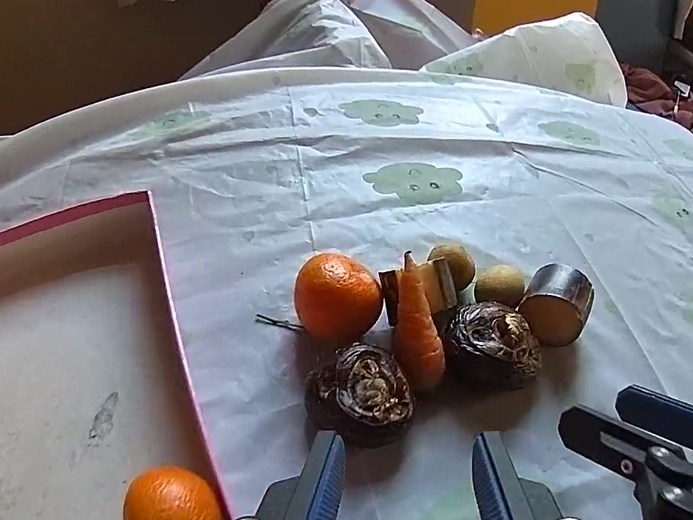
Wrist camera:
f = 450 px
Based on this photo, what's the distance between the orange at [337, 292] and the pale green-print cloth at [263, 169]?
13.7 centimetres.
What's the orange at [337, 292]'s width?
3.8 centimetres.
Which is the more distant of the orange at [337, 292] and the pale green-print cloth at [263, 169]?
The pale green-print cloth.
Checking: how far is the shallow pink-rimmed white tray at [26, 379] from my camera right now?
15.5 centimetres.
